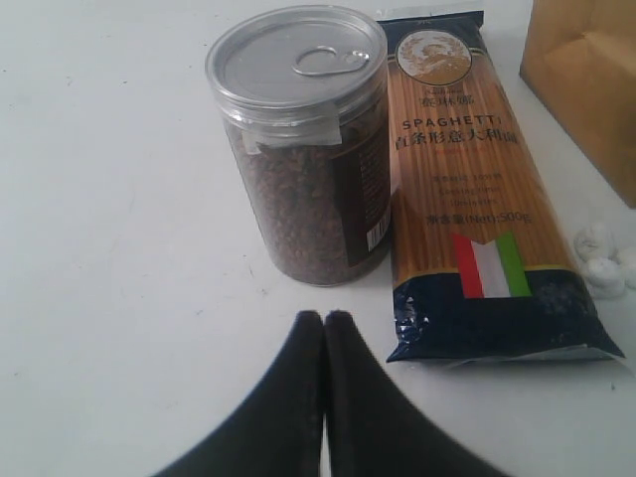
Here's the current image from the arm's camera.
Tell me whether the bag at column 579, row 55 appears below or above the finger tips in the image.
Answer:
In the image, the bag at column 579, row 55 is above the finger tips.
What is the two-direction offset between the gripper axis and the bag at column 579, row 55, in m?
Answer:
In the gripper's own frame, pointing the fingers straight at the bag at column 579, row 55 calls for a shift of 0.146 metres to the right and 0.059 metres up.
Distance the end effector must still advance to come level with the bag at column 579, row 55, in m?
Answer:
Along where the gripper points, the separation between its tips and the bag at column 579, row 55 is 0.191 metres.
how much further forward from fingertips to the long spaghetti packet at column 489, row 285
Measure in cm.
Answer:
Moving straight along its axis, the tool tip reaches the level of the long spaghetti packet at column 489, row 285 after 9.7 centimetres.
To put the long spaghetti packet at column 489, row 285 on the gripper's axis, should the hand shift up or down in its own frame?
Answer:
To aim directly at the long spaghetti packet at column 489, row 285, the end effector must shift, in its own frame, down.
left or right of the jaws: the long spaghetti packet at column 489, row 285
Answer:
In the photo, the long spaghetti packet at column 489, row 285 is found to the right of the gripper.
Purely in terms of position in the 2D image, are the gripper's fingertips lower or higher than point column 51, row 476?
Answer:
In the 2D image, the gripper's fingertips appear higher than point column 51, row 476.
